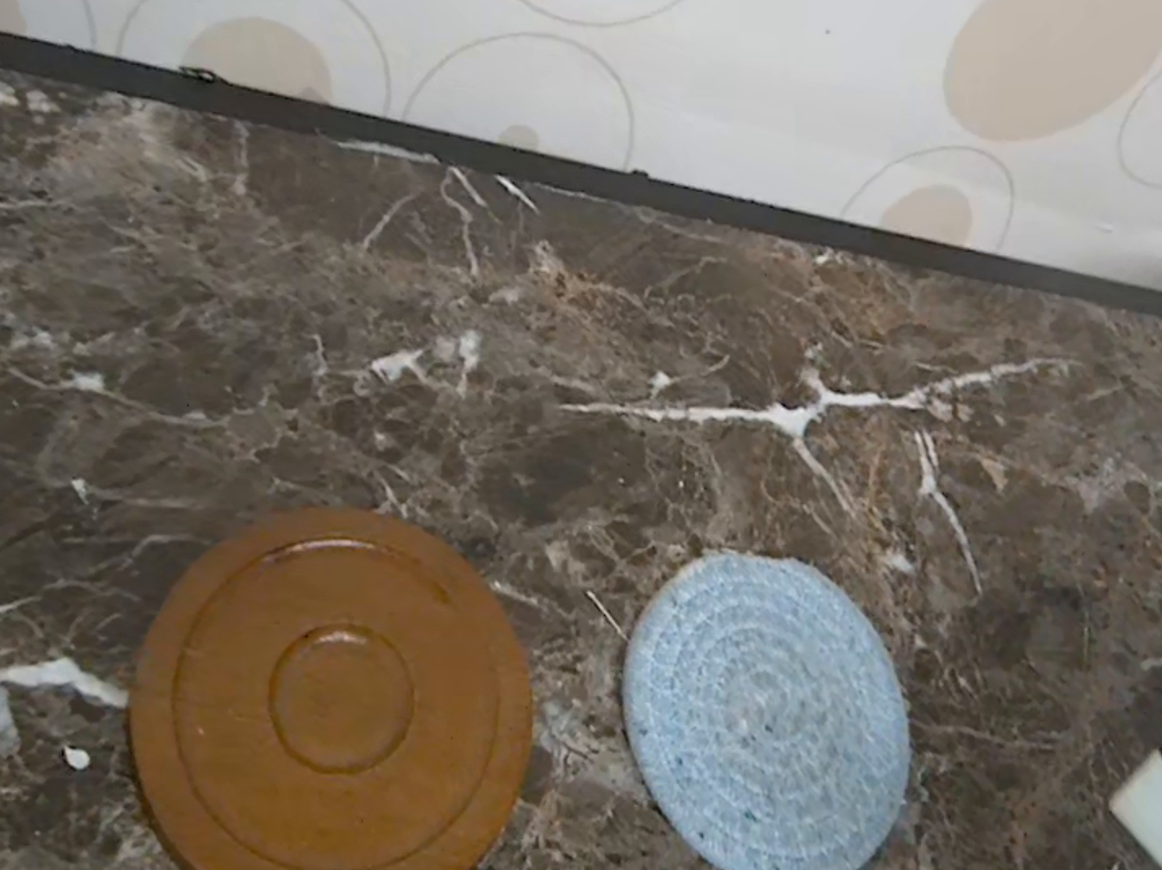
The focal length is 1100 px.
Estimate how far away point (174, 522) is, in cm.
31.9
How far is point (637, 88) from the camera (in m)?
0.481
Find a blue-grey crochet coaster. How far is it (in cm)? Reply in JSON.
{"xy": [762, 685], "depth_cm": 36.6}
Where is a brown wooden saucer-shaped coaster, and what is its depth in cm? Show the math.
Position in the image: (329, 713)
Edge pixels: (131, 718), (531, 718)
Size in the image = 531 - 131 = 400 px
Physical size: about 10.7 cm
Distance = focal length * physical size / size in the image = 1100 * 10.7 / 400 = 29.4 cm
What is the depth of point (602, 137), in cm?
49.8
